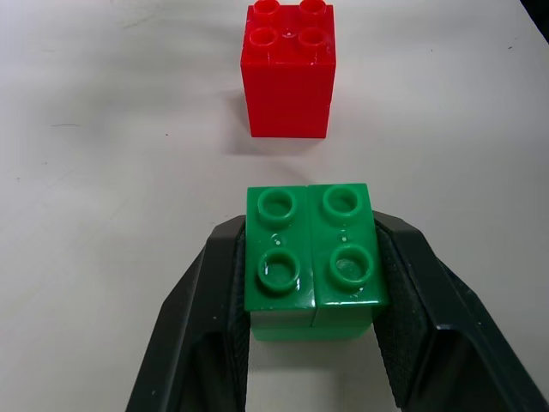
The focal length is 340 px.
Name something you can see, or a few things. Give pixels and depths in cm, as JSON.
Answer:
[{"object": "green cube", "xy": [307, 258], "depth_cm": 7.7}]

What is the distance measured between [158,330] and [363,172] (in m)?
0.096

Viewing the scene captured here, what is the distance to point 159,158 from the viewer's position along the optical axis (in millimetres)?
136

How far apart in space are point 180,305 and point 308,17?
4.06 inches

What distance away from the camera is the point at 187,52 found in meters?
0.165

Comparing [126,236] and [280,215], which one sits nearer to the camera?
[280,215]

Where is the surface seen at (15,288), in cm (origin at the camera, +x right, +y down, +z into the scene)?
(-8.7, 2.7, 11.2)

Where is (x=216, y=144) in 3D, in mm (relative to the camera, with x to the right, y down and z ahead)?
(-24, -26, 139)

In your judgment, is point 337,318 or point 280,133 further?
point 280,133

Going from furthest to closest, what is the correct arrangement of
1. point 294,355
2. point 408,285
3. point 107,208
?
point 107,208
point 294,355
point 408,285

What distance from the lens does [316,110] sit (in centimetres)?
12.5

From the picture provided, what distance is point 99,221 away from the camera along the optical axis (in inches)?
4.84

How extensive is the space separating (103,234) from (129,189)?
0.020 m

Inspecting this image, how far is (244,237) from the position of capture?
8.2 centimetres

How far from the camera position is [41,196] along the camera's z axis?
0.129m

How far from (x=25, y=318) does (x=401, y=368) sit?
113mm

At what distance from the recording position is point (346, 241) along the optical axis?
0.079 metres

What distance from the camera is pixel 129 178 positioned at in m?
0.132
